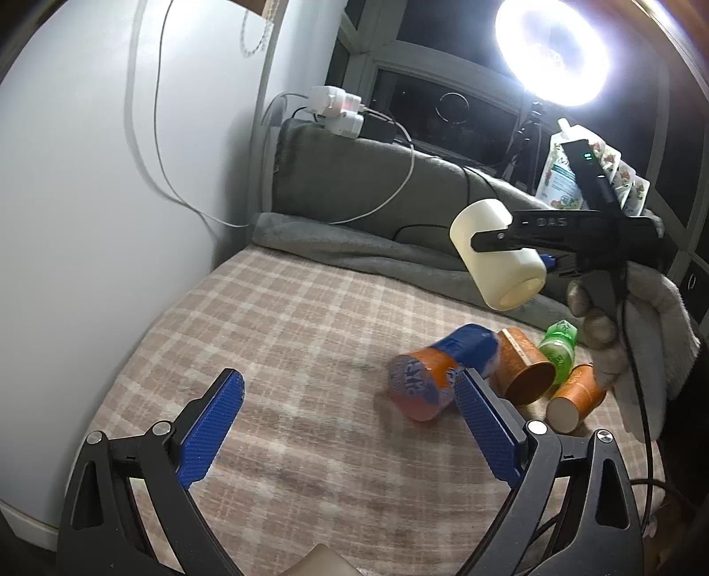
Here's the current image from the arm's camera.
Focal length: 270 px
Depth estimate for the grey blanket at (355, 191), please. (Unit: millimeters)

About 413 millimeters.

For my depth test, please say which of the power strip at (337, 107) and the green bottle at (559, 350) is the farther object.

The power strip.

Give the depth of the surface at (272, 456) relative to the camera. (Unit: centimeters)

About 17.7 centimeters.

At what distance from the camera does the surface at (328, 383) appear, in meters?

About 0.248 meters.

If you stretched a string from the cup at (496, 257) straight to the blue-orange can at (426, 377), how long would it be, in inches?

About 4.8 inches.

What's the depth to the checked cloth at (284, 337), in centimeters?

About 28.5 centimeters.

